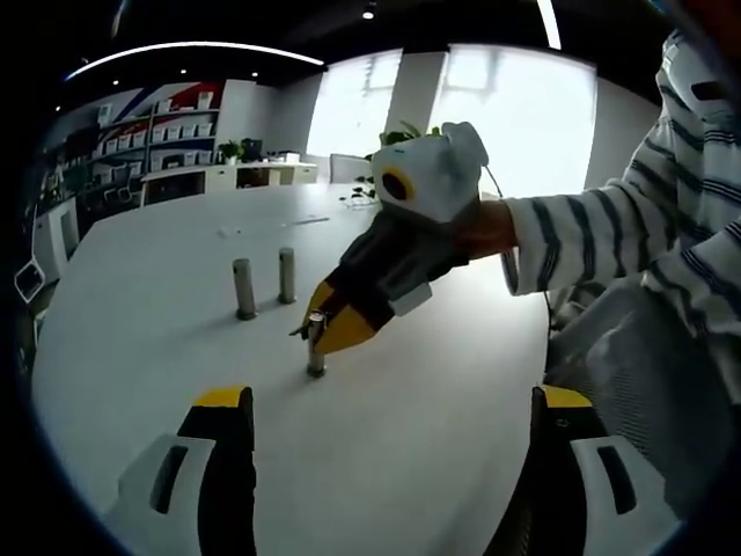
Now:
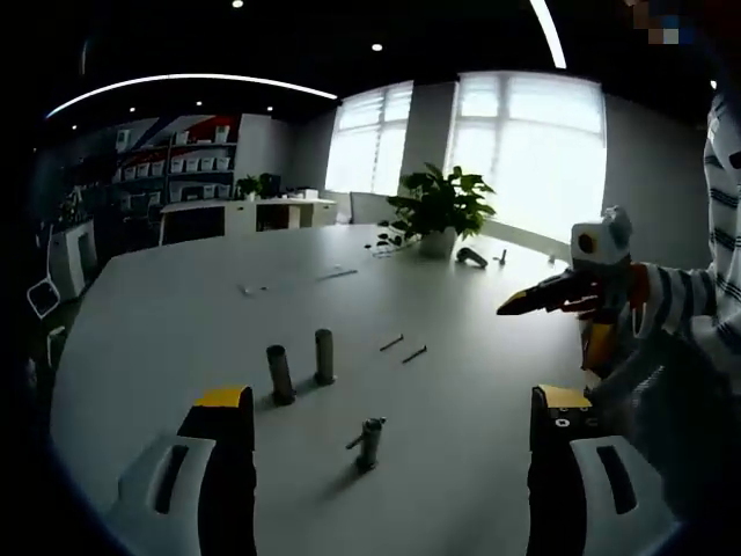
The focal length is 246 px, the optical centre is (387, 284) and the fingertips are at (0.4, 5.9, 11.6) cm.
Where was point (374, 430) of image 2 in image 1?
[318, 320]
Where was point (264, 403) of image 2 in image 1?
[228, 319]
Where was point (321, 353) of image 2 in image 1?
[284, 269]
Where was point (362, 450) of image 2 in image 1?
[311, 351]
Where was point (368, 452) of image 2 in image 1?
[316, 354]
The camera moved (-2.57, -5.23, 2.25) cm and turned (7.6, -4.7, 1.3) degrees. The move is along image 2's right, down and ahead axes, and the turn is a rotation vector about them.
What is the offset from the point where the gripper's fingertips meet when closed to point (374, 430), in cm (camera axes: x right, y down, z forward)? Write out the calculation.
Same point in image 1: (318, 320)
Lens distortion: too large to triangulate
Depth ≈ 14.8 cm
Right of the camera ≈ -0.9 cm
Down from the camera ≈ 10.1 cm
From the fingertips = (right, down, depth) − fingertips = (-0.9, 10.1, 14.8) − (0.4, 5.9, 11.6) = (-1.3, 4.2, 3.2) cm
If I closed now, would that point be between the fingertips? no
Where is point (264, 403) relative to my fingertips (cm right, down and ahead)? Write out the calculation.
Same point in image 1: (228, 319)
Lens distortion: too large to triangulate
Depth ≈ 21.4 cm
Right of the camera ≈ -13.0 cm
Down from the camera ≈ 12.6 cm
From the fingertips = (right, down, depth) − fingertips = (-13.0, 12.6, 21.4) − (0.4, 5.9, 11.6) = (-13.4, 6.7, 9.8) cm
If I closed now, would that point be between the fingertips? no
